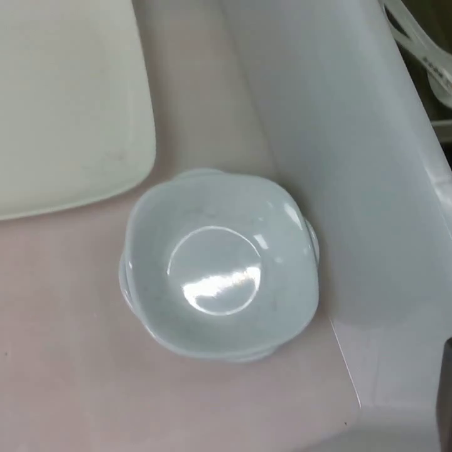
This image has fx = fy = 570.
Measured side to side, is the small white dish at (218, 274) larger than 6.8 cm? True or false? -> true
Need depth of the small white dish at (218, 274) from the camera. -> 39.4 cm
